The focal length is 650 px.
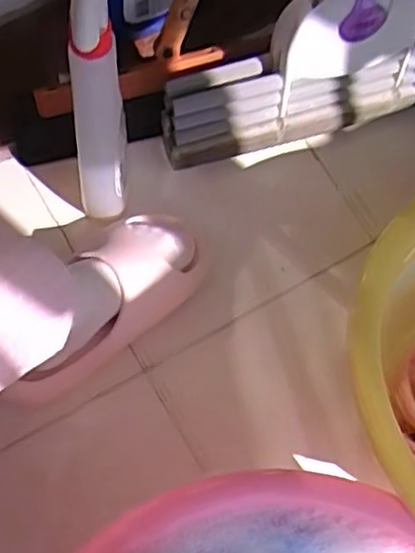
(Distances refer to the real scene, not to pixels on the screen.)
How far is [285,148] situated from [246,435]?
0.326 metres

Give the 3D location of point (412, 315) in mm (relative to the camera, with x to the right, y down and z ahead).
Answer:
(215, 45, 705)

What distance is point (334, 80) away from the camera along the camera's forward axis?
0.738 m

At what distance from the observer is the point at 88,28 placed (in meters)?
0.489

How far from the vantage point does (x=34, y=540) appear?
63.6cm

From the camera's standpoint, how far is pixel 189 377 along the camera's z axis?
70.4 centimetres

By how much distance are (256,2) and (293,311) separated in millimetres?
403

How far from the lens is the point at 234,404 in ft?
2.318

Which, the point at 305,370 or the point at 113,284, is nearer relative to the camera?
the point at 113,284

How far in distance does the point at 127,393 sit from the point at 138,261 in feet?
0.468

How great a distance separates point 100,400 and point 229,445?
0.489 feet

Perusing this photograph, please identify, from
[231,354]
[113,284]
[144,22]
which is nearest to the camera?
[113,284]

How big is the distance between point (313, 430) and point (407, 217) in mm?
248

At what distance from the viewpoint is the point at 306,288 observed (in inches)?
29.21

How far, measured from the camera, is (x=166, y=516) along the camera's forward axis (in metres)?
0.487

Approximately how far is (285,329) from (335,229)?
12.9 cm

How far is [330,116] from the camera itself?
2.523 ft

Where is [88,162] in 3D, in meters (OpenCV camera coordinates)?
(-0.111, -0.101, 0.626)

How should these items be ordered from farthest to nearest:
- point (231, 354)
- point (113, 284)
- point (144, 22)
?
point (144, 22), point (231, 354), point (113, 284)

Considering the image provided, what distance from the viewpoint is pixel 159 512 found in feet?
1.591

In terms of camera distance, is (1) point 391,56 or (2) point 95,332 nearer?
(2) point 95,332

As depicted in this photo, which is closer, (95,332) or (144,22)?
(95,332)

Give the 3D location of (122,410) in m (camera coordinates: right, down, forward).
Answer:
(-0.091, 0.145, 0.687)
